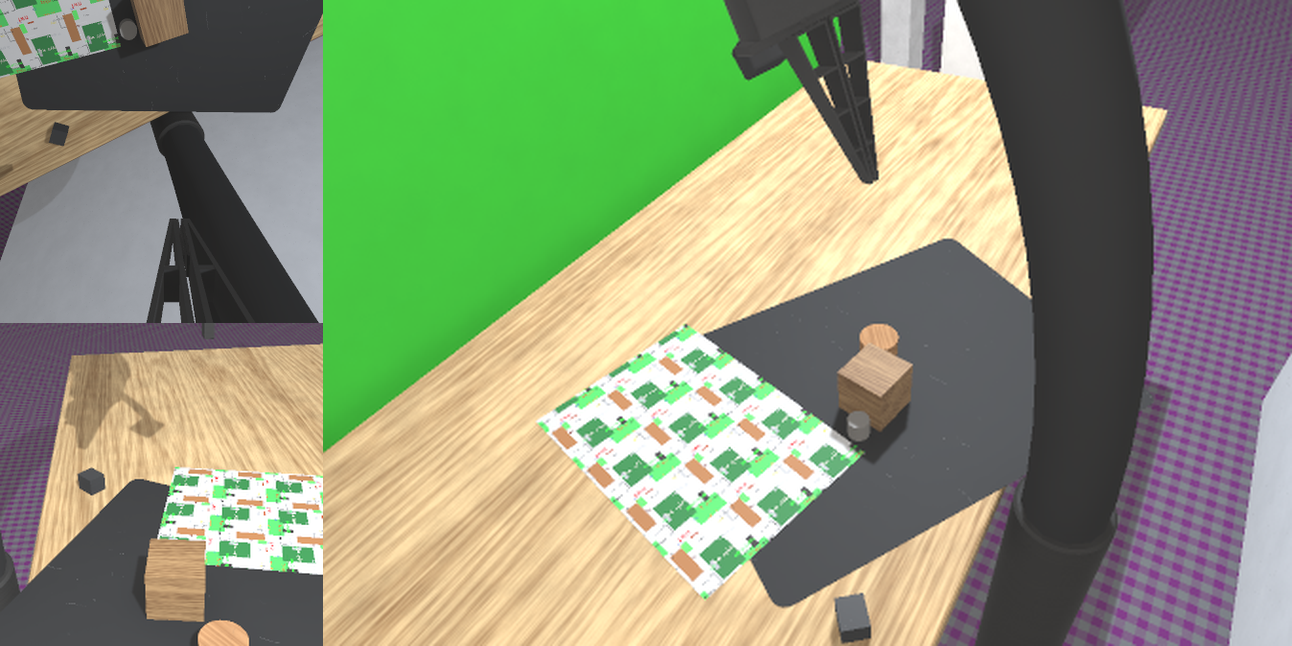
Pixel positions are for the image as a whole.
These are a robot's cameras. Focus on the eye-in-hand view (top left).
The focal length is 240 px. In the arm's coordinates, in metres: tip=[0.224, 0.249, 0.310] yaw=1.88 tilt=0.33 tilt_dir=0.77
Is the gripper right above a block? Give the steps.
Block: pixel (159, 11)
Spot straight below the gripper: (125, 46)
Offset right in the image ~ 0.041 m
Offset up in the image ~ 0.048 m
Image right, in the arm's axes = (cos(yaw), sin(yaw)) = (cos(1.88), sin(1.88)) = (-0.304, 0.953)
Image up, in the arm's axes = (-sin(yaw), cos(yaw)) = (-0.953, -0.304)
Move = offset right * image right + offset up * image up = 0.041 * (-0.304, 0.953) + 0.048 * (-0.953, -0.304) = (-0.058, 0.024) m
New position = tip + move = (0.224, 0.249) + (-0.058, 0.024) = (0.166, 0.273) m
Distance to move = sqrt((-0.058)**2 + 0.024**2) = 0.063 m
Lined up (within 0.02 m)? 0.063 >= 0.02, so no
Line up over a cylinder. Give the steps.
Cylinder: pixel (127, 29)
Spot straight below the gripper: (125, 46)
Offset right in the image ~ 0.004 m
Offset up in the image ~ 0.026 m
Image right, in the arm's axes = (cos(yaw), sin(yaw)) = (cos(1.88), sin(1.88)) = (-0.304, 0.953)
Image up, in the arm's axes = (-sin(yaw), cos(yaw)) = (-0.953, -0.304)
Move = offset right * image right + offset up * image up = 0.004 * (-0.304, 0.953) + 0.026 * (-0.953, -0.304) = (-0.026, -0.004) m
New position = tip + move = (0.224, 0.249) + (-0.026, -0.004) = (0.198, 0.245) m
Distance to move = sqrt((-0.026)**2 + (-0.004)**2) = 0.026 m
Lined up already (within 0.02 m)? 0.026 >= 0.02, so no
